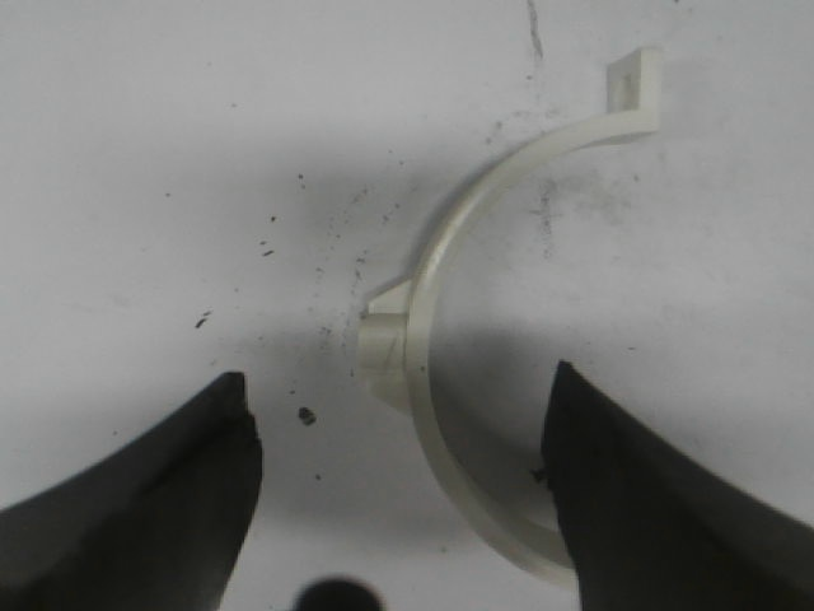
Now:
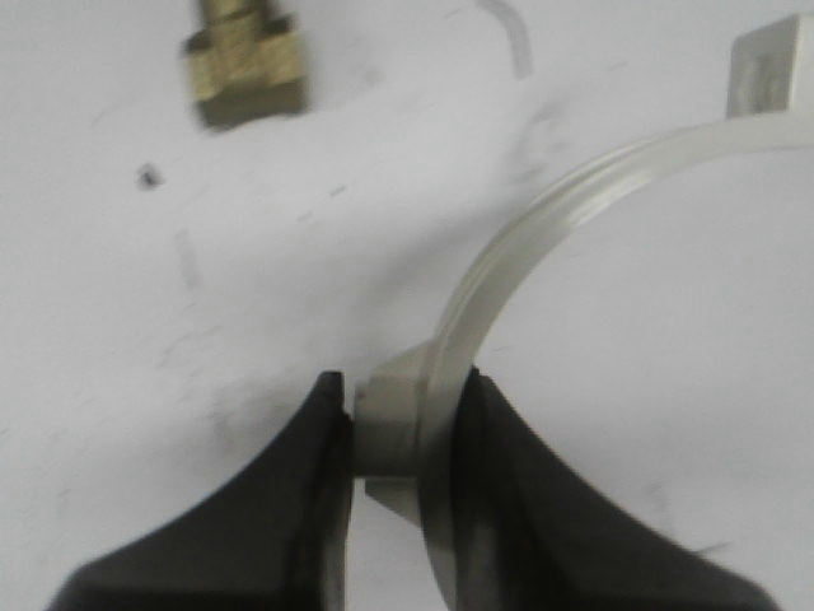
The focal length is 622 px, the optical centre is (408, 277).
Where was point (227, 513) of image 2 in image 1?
on the gripper
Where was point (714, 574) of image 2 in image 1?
on the gripper
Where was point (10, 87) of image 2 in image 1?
out of view
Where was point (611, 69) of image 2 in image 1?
out of view
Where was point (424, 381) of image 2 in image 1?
moved
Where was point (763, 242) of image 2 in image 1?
out of view
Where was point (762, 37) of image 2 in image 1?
moved
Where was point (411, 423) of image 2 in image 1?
moved
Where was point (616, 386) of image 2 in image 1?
out of view
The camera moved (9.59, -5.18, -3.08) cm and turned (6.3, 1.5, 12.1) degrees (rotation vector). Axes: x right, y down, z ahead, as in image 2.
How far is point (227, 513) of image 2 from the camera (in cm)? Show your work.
Match in image 1: it moves with the camera, so can't triangulate
Depth: about 7.4 cm
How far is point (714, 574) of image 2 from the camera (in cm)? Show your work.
Match in image 1: it moves with the camera, so can't triangulate
Depth: about 6.4 cm
